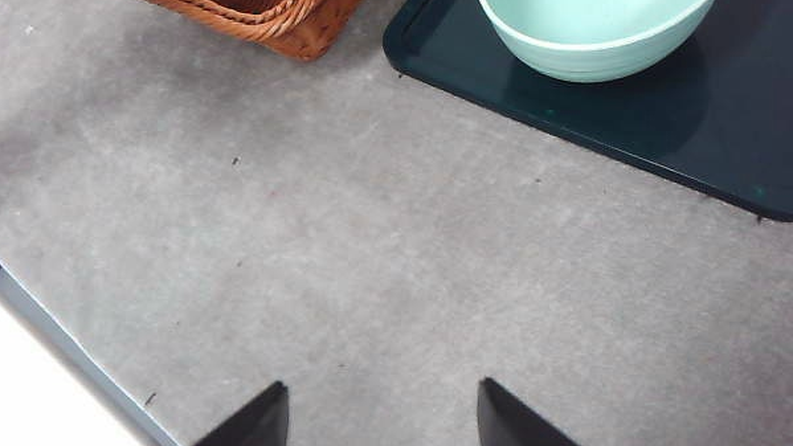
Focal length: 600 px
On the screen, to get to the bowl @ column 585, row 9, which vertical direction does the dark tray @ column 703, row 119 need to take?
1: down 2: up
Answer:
2
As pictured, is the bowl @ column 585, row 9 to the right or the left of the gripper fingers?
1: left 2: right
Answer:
2
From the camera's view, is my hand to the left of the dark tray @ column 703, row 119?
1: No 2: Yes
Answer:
2
